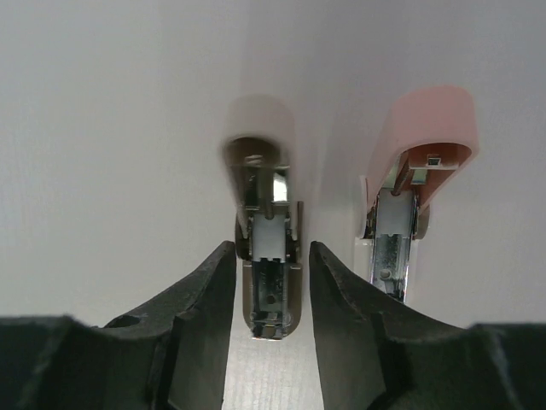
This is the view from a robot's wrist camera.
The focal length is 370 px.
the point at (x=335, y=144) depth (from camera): 16 centimetres
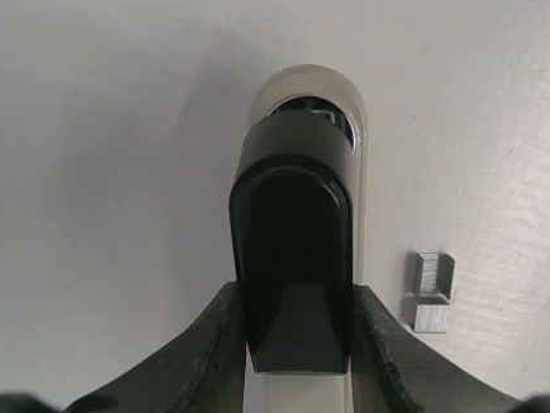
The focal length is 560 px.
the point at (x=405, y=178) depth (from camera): 20 centimetres
